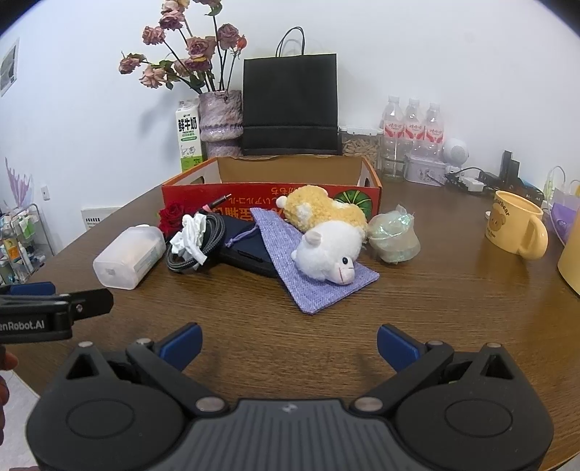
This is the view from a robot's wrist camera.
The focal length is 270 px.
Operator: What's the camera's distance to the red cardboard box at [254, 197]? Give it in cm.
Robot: Approximately 36.9 centimetres.
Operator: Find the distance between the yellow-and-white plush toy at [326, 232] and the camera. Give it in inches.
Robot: Approximately 10.4 inches.
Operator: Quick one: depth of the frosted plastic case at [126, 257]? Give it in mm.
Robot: Approximately 272 millimetres.
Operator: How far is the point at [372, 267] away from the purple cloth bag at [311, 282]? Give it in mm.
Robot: Approximately 88 millimetres.
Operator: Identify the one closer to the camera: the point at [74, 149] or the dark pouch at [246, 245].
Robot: The dark pouch at [246, 245].
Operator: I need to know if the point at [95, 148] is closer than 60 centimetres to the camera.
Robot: No.
